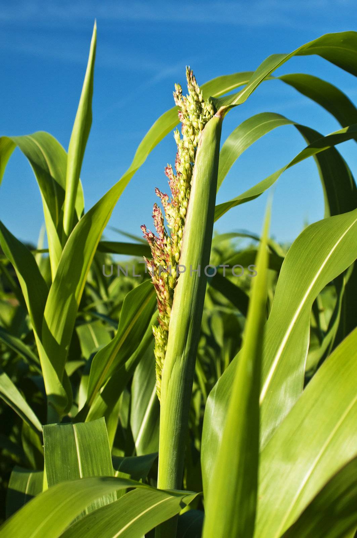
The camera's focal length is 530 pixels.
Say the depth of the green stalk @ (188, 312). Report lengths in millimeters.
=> about 368 mm
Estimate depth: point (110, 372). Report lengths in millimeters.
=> about 539 mm
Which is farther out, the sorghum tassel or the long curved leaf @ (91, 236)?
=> the long curved leaf
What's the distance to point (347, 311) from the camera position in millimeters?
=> about 631 mm
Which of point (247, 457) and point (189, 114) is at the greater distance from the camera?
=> point (189, 114)
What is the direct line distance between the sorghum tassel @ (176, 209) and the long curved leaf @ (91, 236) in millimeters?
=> about 165 mm
